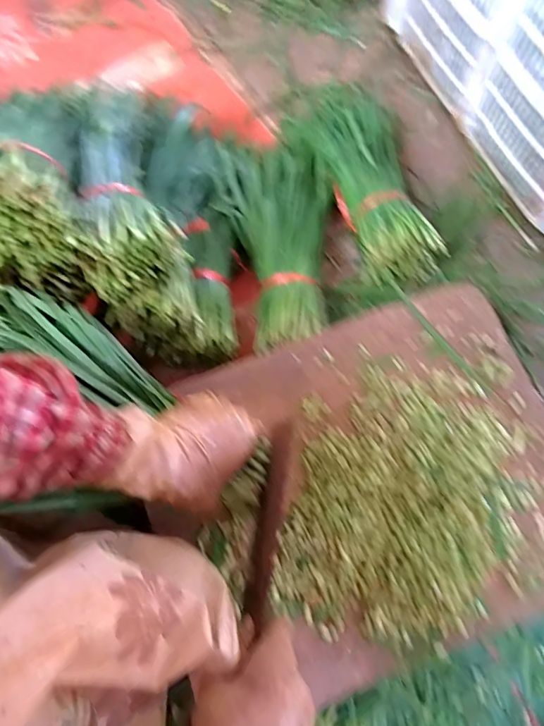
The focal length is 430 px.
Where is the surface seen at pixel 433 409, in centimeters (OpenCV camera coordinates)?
(17.0, 4.9, 45.8)

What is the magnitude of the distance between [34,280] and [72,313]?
7.3 cm

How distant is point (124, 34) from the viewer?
839mm

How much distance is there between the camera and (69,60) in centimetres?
82.7

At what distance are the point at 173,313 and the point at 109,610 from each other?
343mm

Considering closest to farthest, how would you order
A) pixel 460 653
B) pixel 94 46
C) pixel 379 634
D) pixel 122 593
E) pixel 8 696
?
pixel 8 696 < pixel 122 593 < pixel 379 634 < pixel 460 653 < pixel 94 46

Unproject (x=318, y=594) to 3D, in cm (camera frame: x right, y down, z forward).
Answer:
(4.4, 22.1, 41.4)

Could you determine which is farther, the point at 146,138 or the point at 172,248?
the point at 146,138

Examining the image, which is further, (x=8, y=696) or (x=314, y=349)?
(x=314, y=349)

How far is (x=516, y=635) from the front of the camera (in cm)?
53.7

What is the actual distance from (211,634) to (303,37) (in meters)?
1.008

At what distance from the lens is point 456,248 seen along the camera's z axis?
0.684 metres

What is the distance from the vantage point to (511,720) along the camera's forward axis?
0.508 meters

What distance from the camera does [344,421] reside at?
0.459 m

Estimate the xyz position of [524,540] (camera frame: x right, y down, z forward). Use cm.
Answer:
(25.2, 17.7, 43.4)

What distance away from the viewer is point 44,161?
0.410 m

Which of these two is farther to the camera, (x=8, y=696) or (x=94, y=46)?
(x=94, y=46)

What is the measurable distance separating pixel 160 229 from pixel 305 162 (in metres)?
0.325

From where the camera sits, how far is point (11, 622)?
0.207m

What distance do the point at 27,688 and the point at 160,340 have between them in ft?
1.363

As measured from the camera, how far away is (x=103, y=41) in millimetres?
835

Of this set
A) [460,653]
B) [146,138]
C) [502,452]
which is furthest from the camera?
[146,138]

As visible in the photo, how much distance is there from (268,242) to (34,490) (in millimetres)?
439
